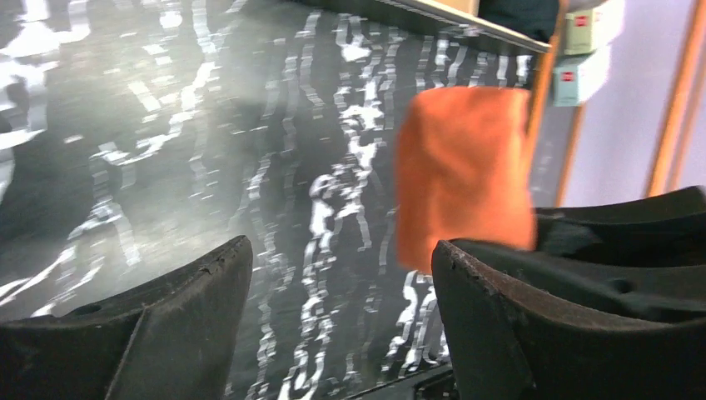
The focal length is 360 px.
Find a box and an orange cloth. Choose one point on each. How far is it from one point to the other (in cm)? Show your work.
Box: pixel (596, 18), depth ≈ 48.0 cm
Orange cloth: pixel (464, 199), depth ≈ 17.7 cm
Difference across the image ≈ 37.4 cm
Depth difference = 48.0 - 17.7 = 30.3 cm
Distance = sqrt(difference across the image^2 + depth difference^2) = sqrt(37.4^2 + 30.3^2) = 48.1 cm
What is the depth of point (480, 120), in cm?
16.1
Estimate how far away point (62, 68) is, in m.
0.172
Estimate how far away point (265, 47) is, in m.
0.238
